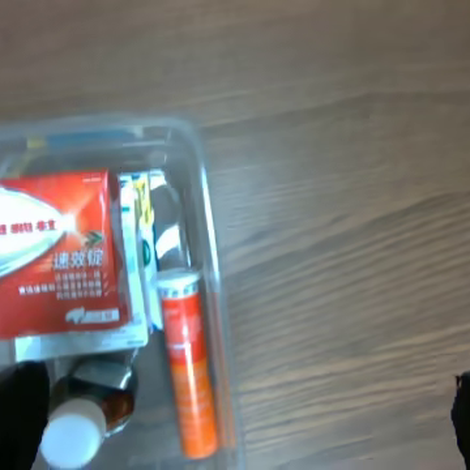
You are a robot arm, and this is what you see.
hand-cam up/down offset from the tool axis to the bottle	down: 108 mm
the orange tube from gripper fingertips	213 mm
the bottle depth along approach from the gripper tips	79 mm
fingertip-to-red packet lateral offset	left: 105 mm
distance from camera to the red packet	228 mm
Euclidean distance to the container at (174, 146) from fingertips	277 mm
